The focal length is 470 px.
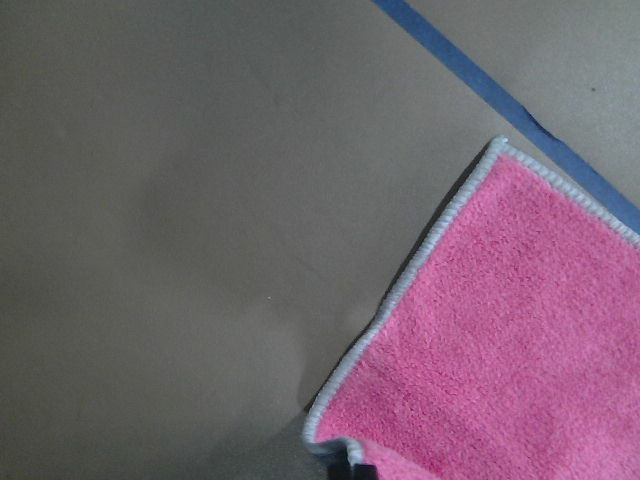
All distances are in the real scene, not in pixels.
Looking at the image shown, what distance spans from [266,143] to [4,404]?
0.536ft

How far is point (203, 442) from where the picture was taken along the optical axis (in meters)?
0.21

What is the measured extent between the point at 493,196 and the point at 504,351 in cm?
7.2

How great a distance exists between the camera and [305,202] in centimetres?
21.1

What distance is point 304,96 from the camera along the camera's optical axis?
21.0cm

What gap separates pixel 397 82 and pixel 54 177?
0.16m

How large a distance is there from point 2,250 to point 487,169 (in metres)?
0.22

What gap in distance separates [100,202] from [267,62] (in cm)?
9.7

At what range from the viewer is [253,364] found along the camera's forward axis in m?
0.21

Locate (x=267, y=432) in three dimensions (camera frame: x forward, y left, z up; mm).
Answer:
(212, 24, -86)

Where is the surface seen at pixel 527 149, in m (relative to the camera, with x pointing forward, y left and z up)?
(0.217, -0.097, 0.044)

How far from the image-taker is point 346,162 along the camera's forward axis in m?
0.21

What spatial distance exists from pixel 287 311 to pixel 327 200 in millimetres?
54

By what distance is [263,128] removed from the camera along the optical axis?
20.9 cm

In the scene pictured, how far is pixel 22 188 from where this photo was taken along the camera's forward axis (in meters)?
0.20

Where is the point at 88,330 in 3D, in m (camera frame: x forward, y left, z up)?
(0.205, 0.102, -0.039)

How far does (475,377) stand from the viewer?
0.22m

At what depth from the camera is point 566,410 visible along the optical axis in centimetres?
21.8
